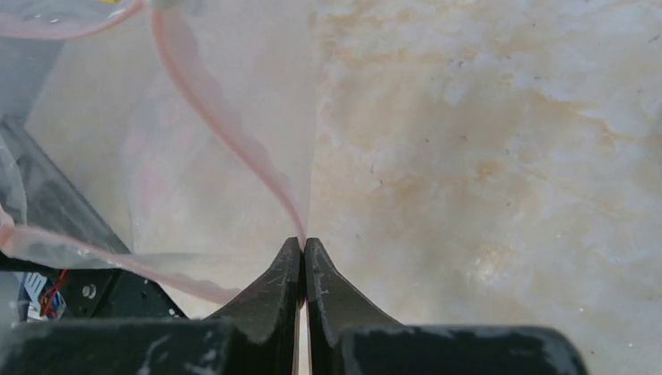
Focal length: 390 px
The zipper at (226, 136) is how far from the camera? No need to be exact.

around 34 centimeters

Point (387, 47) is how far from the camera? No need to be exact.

around 28 centimeters

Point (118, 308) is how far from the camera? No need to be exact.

around 35 centimeters

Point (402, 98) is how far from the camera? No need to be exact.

around 27 centimeters

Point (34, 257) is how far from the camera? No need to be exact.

around 36 centimeters

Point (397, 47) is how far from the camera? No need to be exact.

around 28 centimeters

